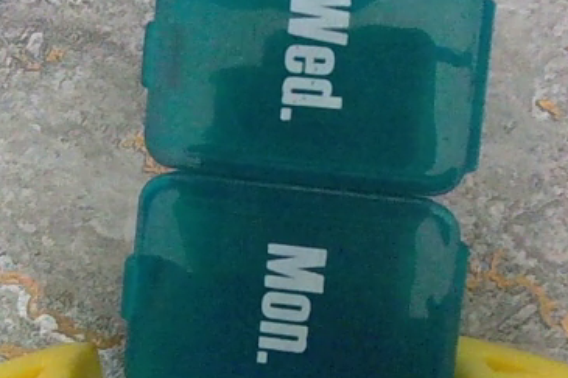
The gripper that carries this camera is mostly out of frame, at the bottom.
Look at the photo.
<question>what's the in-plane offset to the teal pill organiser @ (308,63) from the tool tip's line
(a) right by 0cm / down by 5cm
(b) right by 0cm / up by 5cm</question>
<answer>b</answer>
